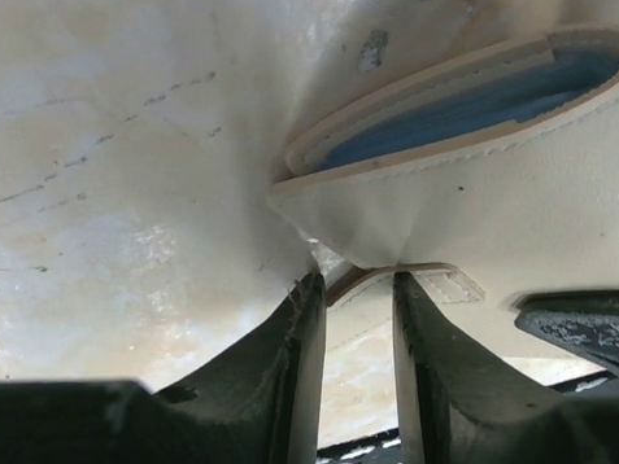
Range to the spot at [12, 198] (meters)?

Approx. 0.111 m.

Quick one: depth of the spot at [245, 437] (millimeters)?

Approx. 56 mm.

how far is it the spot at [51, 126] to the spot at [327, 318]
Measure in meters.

Approx. 0.092 m.

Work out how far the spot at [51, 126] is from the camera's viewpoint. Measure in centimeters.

Approx. 10.3 cm.

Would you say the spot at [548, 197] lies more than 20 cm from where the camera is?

No.

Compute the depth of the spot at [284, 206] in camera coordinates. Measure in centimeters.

Approx. 12.7 cm.

